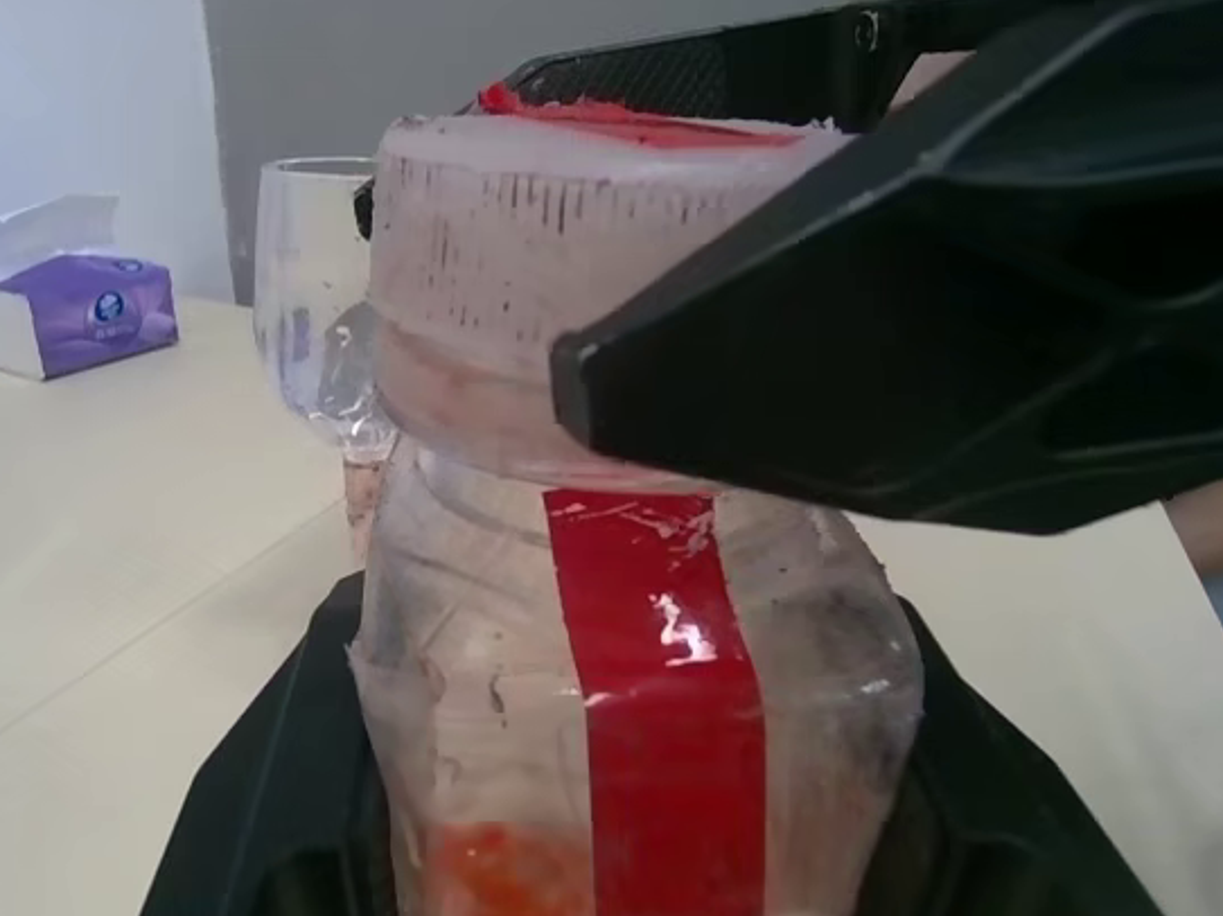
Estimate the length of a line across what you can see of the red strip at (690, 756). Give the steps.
True size: about 1.1 cm
Edge pixels: (590, 768), (763, 749)
Size in the image = sqrt((763 - 590)^2 + (768 - 749)^2) = 174 px
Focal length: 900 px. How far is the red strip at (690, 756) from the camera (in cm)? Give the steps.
Depth = focal length * true size / size in the image = 900 * 1.1 / 174 = 5.7 cm
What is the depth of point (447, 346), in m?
0.061
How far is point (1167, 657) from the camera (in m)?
0.335
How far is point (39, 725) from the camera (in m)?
0.295
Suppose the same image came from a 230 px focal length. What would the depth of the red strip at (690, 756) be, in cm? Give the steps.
Depth = focal length * true size / size in the image = 230 * 1.1 / 174 = 1.5 cm
